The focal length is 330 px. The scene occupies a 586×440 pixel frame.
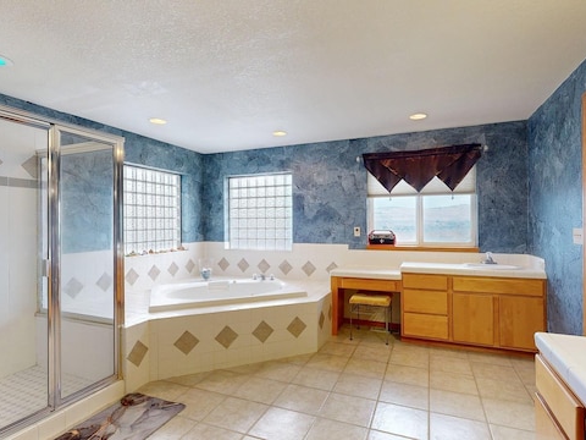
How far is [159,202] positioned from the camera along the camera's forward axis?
174 inches

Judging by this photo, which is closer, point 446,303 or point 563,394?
point 563,394

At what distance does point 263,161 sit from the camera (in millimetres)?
4717

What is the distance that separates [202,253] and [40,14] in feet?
12.1

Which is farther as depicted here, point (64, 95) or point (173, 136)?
point (173, 136)

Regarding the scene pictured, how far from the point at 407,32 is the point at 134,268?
3619 millimetres

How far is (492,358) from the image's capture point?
317cm

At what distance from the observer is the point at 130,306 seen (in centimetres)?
322

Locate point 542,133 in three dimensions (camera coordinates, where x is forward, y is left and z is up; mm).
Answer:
(3111, -2333, 805)

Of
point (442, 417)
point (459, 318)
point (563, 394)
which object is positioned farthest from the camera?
point (459, 318)

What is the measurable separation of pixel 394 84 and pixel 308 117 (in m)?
1.02

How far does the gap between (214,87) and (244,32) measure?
2.69ft

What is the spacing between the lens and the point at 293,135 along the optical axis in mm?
4028

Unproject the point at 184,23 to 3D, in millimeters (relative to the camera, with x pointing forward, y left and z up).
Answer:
(1753, 580, 1050)

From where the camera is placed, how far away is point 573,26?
1849mm

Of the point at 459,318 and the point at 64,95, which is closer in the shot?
the point at 64,95

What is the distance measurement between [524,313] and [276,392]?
95.6 inches

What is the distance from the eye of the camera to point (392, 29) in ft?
6.01

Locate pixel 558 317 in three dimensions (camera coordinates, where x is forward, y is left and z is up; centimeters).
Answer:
(278, -221, -81)

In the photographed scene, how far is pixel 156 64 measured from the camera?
2197mm

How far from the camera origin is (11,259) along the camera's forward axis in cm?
279

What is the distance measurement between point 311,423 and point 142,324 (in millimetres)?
1565

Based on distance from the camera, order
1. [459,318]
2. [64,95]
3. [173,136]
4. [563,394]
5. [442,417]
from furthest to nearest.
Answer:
[173,136], [459,318], [64,95], [442,417], [563,394]
